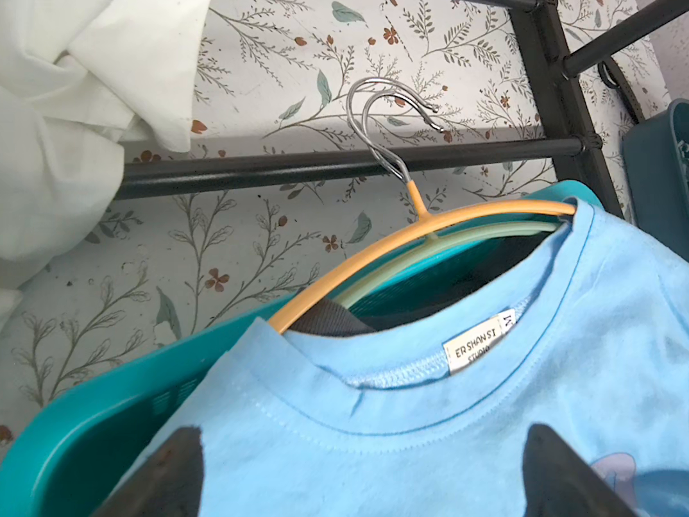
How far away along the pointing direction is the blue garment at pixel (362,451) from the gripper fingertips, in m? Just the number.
0.046
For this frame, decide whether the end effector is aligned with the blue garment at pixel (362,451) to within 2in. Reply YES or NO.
NO.
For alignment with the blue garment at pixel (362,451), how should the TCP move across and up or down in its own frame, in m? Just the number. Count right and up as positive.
[-0.004, -0.066]
